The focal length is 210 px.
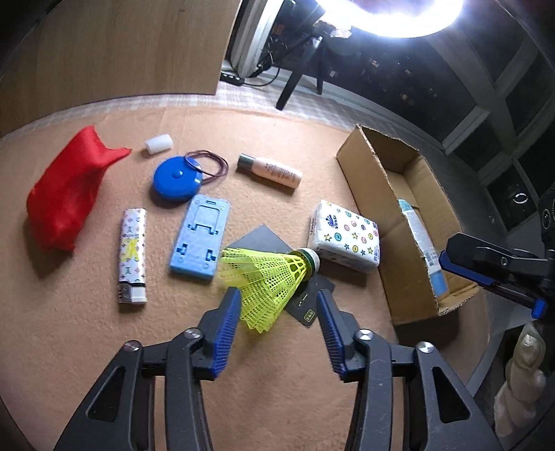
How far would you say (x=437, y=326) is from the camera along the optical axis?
22.3 cm

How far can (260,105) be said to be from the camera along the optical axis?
31.4cm

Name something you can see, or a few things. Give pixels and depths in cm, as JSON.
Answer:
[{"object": "patterned lighter", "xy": [131, 249], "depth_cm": 14.0}, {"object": "white cap", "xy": [159, 144], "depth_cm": 19.4}, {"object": "yellow shuttlecock", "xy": [270, 274], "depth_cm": 14.8}, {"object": "small pink bottle", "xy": [274, 170], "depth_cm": 22.0}, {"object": "blue phone stand", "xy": [201, 235], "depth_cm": 17.1}, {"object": "blue round tape", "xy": [176, 178], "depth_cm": 17.8}]

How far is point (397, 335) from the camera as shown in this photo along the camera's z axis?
196 millimetres

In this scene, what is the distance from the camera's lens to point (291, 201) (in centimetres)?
22.9

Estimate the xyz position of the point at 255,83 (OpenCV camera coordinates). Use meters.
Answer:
(-0.048, -0.307, 0.347)

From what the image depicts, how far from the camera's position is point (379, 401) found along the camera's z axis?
0.146 ft

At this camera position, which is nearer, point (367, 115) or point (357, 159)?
point (357, 159)

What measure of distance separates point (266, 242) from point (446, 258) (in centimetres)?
15.8

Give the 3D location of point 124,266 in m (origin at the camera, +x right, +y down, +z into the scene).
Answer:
(-0.120, 0.023, 0.132)

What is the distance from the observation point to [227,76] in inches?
12.57

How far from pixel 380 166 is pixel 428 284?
0.139 meters

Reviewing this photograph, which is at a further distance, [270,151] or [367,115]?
[367,115]

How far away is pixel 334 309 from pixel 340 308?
0.102 meters

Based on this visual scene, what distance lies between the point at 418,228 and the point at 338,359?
23.7cm

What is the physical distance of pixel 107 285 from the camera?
12.8 cm

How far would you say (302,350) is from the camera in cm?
16.1

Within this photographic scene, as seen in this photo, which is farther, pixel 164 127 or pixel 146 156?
pixel 164 127
